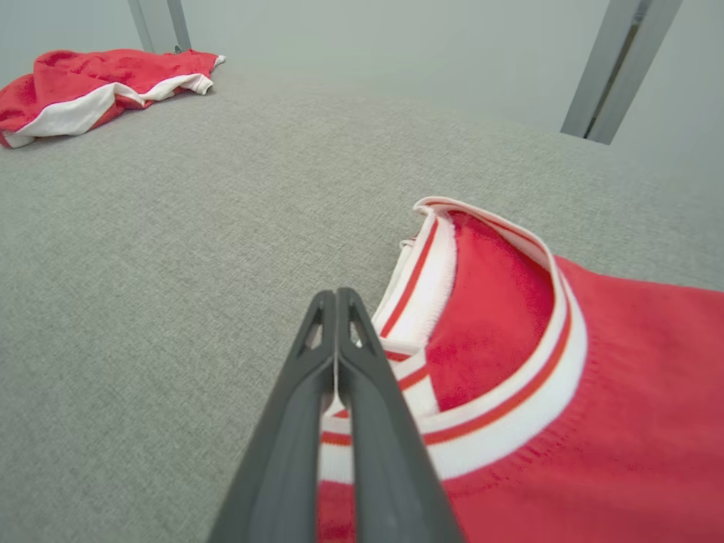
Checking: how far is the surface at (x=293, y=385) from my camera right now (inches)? 2.8 in
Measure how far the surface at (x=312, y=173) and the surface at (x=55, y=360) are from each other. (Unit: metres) 0.195 m
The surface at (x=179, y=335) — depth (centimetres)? 18.0 cm
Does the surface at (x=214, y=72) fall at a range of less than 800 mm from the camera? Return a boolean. true
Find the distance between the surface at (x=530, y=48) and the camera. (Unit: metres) 0.580 m
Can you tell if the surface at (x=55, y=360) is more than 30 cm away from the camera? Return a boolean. false
